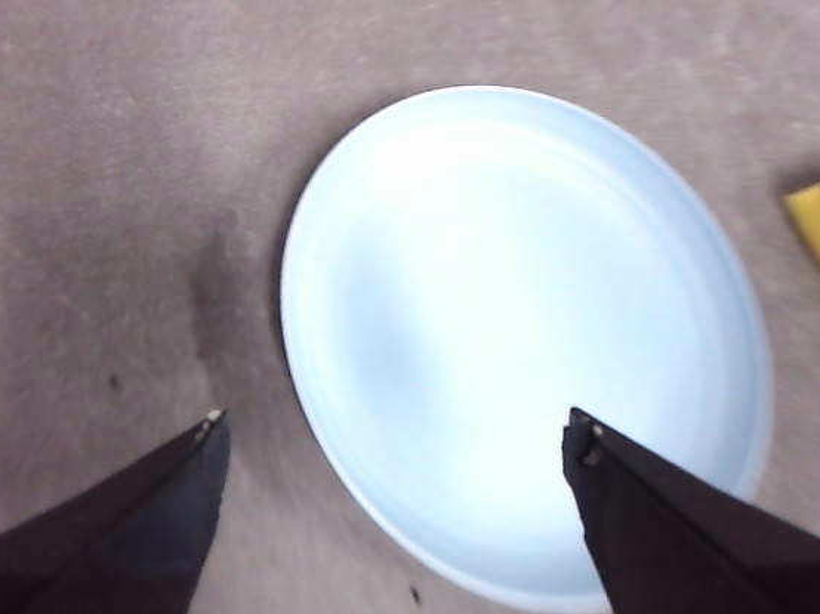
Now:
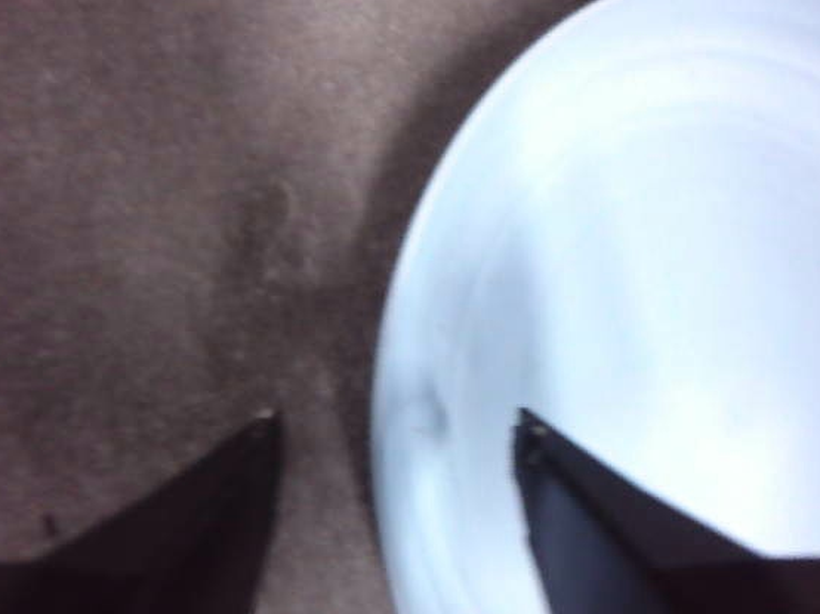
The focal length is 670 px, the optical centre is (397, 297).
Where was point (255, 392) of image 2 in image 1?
[222, 315]
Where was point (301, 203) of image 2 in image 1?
[244, 218]
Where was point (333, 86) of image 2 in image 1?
[260, 160]
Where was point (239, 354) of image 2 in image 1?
[212, 295]
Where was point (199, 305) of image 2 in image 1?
[190, 270]
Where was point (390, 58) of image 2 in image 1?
[291, 145]
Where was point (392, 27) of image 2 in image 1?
[292, 130]
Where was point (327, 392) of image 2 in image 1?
[264, 316]
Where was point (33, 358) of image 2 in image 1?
[102, 297]
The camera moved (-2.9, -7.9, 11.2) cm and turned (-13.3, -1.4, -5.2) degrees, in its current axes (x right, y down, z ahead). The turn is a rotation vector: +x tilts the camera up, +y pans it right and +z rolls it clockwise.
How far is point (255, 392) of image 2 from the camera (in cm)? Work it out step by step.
Match in image 1: (222, 315)
Lens distortion: small
Without the rotation = (222, 315) rotated by (13.3, 1.4, 5.2) degrees = (242, 142)
Disparity in y = 142 - 392 = -250 px
Pixels from centre = 142 - 297 = -155 px
Depth = (focal length * move down - pixels from centre * move ahead) / disparity = (670 * (-7.9) - (-155) * 11.2) / (-250) = (-5293 - (-1736)) / (-250) = -3557 / (-250) = 14.2 cm
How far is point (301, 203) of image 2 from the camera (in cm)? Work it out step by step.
Match in image 1: (244, 218)
Lens distortion: small
Without the rotation = (244, 218) rotated by (13.3, 1.4, 5.2) degrees = (268, 40)
Disparity in y = 40 - 203 = -163 px
Pixels from centre = 40 - 297 = -257 px
Depth = (focal length * move down - pixels from centre * move ahead) / disparity = (670 * (-7.9) - (-257) * 11.2) / (-163) = (-5293 - (-2878.4)) / (-163) = -2414.6 / (-163) = 14.8 cm
